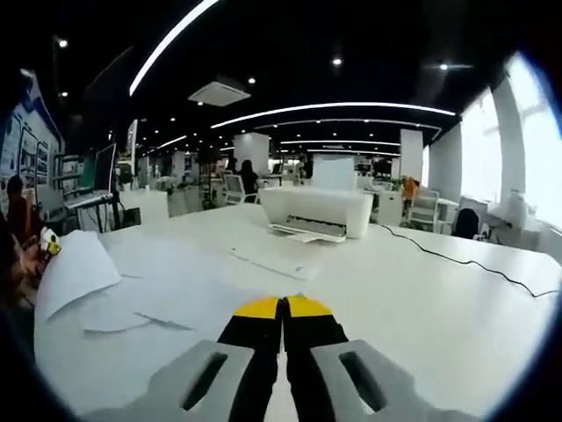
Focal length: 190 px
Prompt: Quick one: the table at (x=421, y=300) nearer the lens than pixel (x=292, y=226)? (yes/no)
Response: Yes

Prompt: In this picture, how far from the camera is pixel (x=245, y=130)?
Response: 5.303 m

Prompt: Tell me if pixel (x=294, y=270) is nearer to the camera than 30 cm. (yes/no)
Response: No

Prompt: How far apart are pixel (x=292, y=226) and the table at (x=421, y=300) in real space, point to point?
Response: 0.508 m

